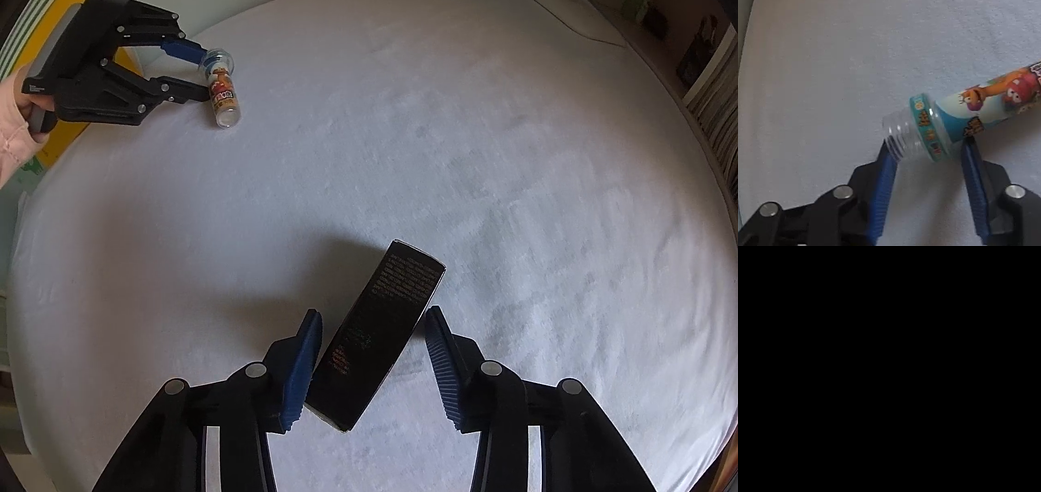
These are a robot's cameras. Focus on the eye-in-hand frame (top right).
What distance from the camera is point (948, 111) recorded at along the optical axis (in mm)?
97

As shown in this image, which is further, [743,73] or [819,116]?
[743,73]

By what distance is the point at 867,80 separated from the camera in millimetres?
130

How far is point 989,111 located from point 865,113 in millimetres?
63

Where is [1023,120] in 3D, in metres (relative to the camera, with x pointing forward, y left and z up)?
(0.101, -0.060, 0.000)

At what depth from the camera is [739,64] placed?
17.5 cm

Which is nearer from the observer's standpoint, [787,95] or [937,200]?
[937,200]

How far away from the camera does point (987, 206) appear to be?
0.231 ft

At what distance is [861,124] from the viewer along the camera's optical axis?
0.129 m

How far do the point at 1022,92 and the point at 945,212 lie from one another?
65 millimetres

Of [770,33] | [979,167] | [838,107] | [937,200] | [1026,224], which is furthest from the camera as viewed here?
[770,33]

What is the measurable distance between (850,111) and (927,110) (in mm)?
51

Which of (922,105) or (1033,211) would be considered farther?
(922,105)

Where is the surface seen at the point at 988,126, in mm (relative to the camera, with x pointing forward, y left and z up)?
(97, -40, -2)

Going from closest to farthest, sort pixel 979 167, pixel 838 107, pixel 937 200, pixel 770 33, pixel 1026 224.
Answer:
1. pixel 1026 224
2. pixel 979 167
3. pixel 937 200
4. pixel 838 107
5. pixel 770 33

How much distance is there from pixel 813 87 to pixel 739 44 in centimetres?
10.2

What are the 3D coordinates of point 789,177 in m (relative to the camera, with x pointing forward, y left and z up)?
(0.145, 0.063, -0.035)

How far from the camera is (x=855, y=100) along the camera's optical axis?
0.432 ft

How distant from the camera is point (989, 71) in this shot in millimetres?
108

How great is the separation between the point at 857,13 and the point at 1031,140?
11.7 cm

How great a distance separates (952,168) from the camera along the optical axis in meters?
0.112

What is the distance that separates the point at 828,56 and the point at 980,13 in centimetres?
8.8

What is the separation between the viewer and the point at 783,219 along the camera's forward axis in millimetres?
73
